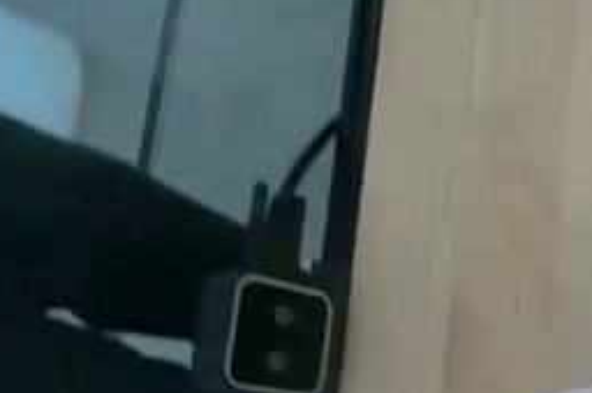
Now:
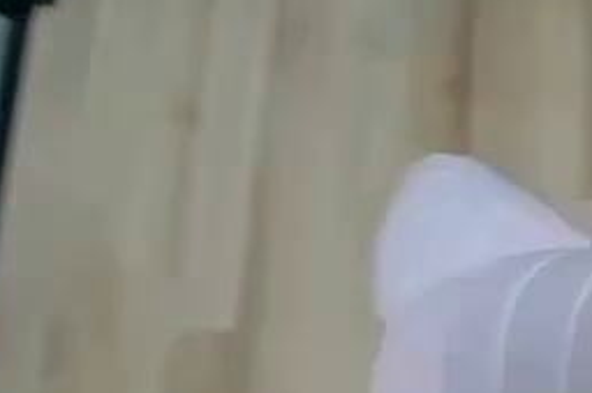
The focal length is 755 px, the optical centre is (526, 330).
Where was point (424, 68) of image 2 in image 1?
out of view
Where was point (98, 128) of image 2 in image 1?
out of view
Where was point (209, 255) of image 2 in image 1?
out of view
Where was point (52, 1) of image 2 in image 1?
out of view
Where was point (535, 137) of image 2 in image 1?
out of view
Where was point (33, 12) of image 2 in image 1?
out of view
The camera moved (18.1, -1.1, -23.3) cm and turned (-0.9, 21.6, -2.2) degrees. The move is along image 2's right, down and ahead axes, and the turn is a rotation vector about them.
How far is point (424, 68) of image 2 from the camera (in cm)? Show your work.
In image 1: out of view, so can't triangulate
Depth by eye ~ 46.4 cm
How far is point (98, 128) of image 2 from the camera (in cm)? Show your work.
In image 1: out of view, so can't triangulate
Depth by eye ~ 51.1 cm
